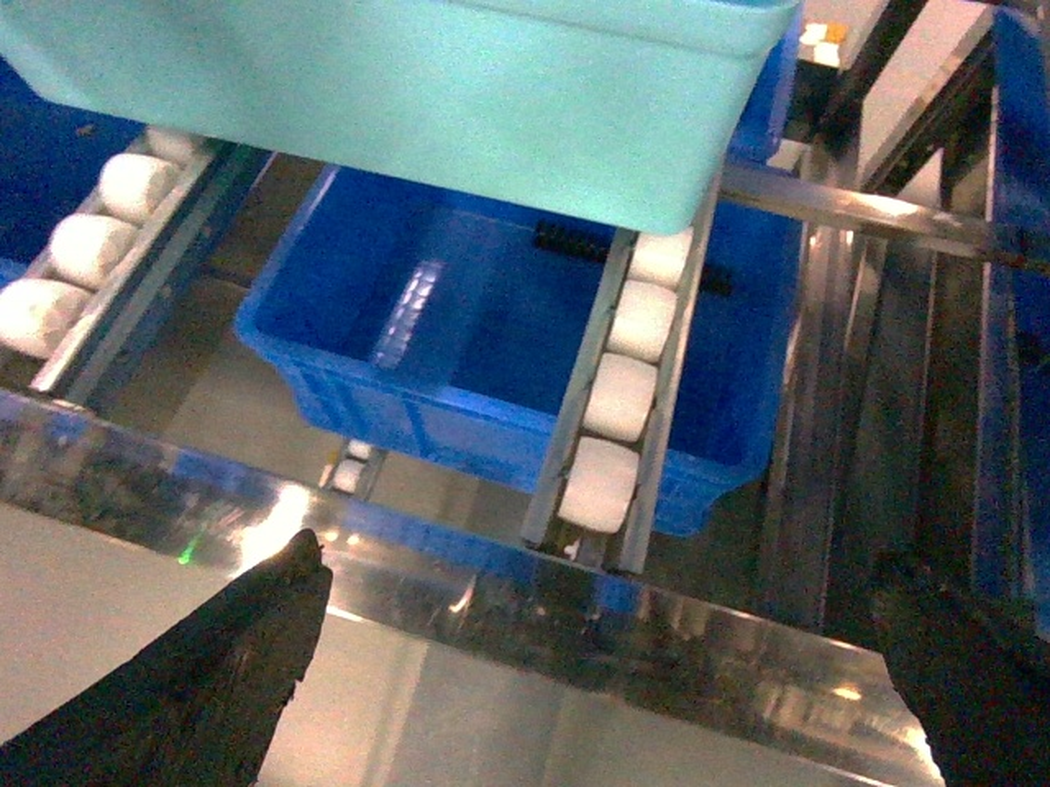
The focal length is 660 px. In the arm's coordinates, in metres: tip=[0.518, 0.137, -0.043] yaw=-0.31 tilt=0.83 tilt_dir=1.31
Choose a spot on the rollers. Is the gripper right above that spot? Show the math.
Rollers: pixel (620, 394)
Going straight down, the gripper lands at: (585, 579)
Error right in the picture ~ 0.014 m
Error up in the picture ~ 0.068 m
Picture right, in the arm's axes = (cos(yaw), sin(yaw)) = (cos(-0.31), sin(-0.31)) = (0.952, -0.305)
Picture up, in the arm's axes = (-sin(yaw), cos(yaw)) = (0.305, 0.952)
Move = error right * picture right + error up * picture up = 0.014 * (0.952, -0.305) + 0.068 * (0.305, 0.952) = (0.034, 0.060) m
New position = tip + move = (0.518, 0.137) + (0.034, 0.060) = (0.552, 0.197) m
Length of the move = sqrt(0.034**2 + 0.060**2) = 0.069 m
Lined up (within 0.02 m)? 0.069 >= 0.02, so no
